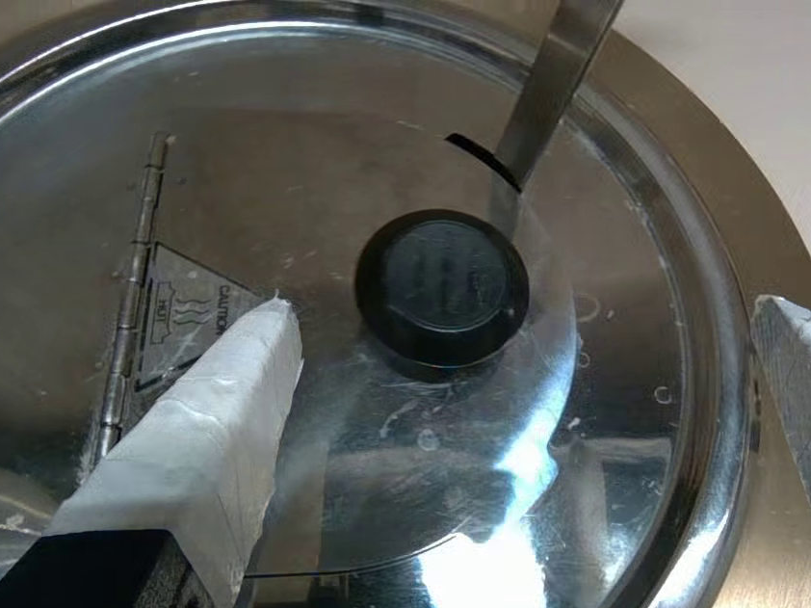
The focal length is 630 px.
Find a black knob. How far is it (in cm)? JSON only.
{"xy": [440, 285], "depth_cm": 16.2}
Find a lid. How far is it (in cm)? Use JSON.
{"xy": [167, 179], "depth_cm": 19.1}
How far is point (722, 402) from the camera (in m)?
0.186
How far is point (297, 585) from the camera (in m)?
0.153
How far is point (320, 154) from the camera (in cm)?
20.2
